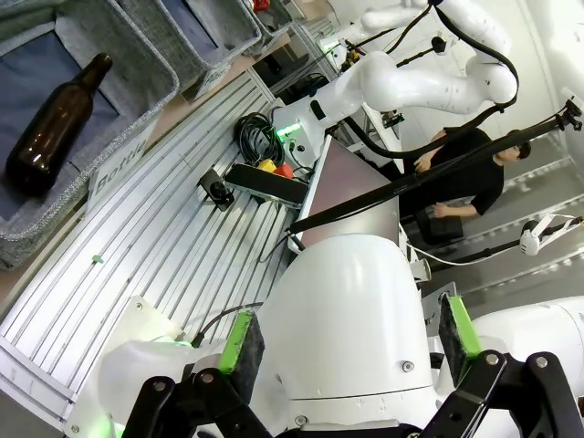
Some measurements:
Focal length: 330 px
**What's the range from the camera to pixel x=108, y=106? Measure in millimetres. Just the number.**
354

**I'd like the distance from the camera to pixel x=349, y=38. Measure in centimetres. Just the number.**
175.1

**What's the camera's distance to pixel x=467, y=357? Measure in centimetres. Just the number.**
9.3

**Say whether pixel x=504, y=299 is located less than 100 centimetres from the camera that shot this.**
no

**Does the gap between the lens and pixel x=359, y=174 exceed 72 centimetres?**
yes

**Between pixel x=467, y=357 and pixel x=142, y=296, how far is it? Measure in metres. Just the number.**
0.485

